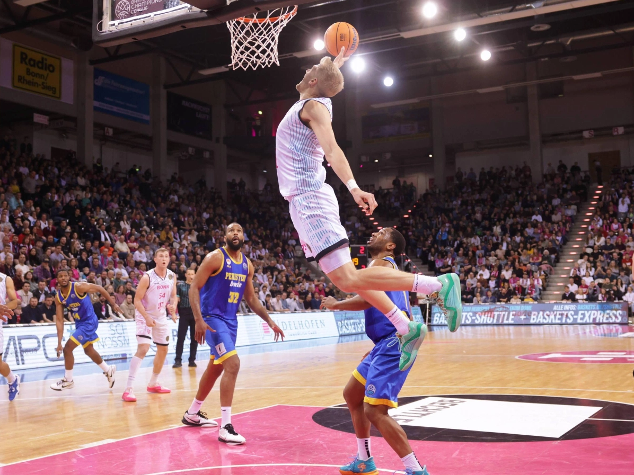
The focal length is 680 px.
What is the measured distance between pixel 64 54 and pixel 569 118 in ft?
76.9

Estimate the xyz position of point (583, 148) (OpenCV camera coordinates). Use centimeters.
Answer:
(1311, -438, 3411)

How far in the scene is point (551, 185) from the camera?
106ft

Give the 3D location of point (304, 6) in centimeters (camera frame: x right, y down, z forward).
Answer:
(-40, -723, 2124)

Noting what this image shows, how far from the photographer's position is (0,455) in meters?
5.69

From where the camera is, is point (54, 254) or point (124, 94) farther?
point (124, 94)

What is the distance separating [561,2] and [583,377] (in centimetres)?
1462

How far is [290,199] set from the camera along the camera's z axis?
463 cm

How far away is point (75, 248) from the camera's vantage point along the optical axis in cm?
1787

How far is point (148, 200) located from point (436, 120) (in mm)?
16326

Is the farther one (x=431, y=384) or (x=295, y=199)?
(x=431, y=384)

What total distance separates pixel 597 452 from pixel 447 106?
3206cm

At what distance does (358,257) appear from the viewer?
2089 centimetres

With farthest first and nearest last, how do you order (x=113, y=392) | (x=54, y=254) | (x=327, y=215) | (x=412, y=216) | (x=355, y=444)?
(x=412, y=216) > (x=54, y=254) > (x=113, y=392) > (x=355, y=444) > (x=327, y=215)

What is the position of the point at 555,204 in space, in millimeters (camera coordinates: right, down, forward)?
(10618, -1488, 30815)

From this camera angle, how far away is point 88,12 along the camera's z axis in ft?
76.6

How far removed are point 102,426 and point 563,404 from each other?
5075 millimetres

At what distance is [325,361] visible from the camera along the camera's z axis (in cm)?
1376

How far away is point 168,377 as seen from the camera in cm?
1143

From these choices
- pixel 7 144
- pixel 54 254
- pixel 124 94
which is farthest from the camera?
pixel 124 94

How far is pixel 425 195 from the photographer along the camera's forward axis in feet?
113

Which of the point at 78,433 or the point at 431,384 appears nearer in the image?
the point at 78,433

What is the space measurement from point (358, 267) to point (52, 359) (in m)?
10.1
